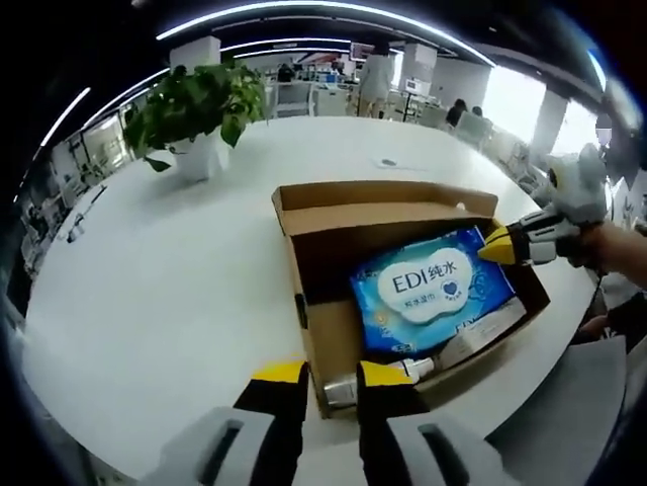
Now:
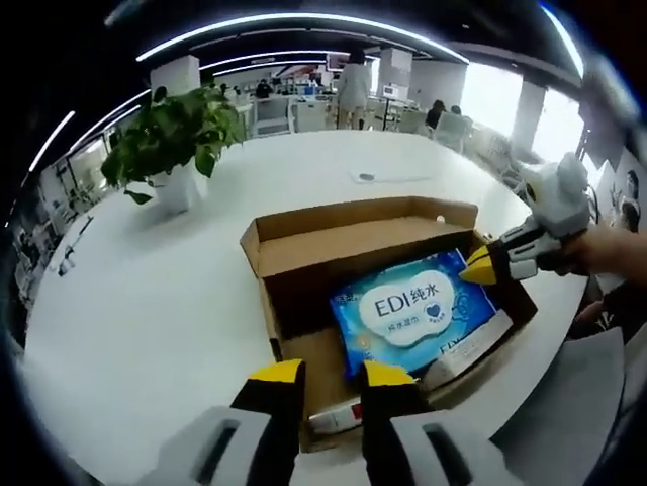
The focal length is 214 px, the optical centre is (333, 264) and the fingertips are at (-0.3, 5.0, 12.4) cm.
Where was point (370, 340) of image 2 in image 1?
[387, 315]
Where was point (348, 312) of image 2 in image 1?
[366, 288]
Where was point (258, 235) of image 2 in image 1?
[282, 203]
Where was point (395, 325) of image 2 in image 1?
[412, 302]
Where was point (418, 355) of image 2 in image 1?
[433, 333]
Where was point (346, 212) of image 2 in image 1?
[370, 189]
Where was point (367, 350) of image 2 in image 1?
[383, 326]
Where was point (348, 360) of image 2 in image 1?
[365, 335]
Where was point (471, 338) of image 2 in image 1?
[488, 318]
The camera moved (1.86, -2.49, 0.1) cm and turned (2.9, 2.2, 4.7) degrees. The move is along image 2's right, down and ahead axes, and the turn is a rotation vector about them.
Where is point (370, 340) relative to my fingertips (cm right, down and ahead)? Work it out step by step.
In image 1: (387, 315)
Lens distortion: too large to triangulate
Depth ~ 19.9 cm
Right of the camera ~ 3.6 cm
Down from the camera ~ 7.5 cm
From the fingertips = (right, down, depth) - fingertips = (3.6, 7.5, 19.9) - (-0.3, 5.0, 12.4) = (3.9, 2.5, 7.5) cm
Between the fingers? no
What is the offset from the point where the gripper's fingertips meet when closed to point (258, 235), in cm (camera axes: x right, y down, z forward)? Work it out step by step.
In image 1: (282, 203)
Lens distortion: too large to triangulate
Depth ~ 31.6 cm
Right of the camera ~ -11.8 cm
Down from the camera ~ -4.5 cm
From the fingertips = (right, down, depth) - fingertips = (-11.8, -4.5, 31.6) - (-0.3, 5.0, 12.4) = (-11.5, -9.5, 19.2) cm
Between the fingers? no
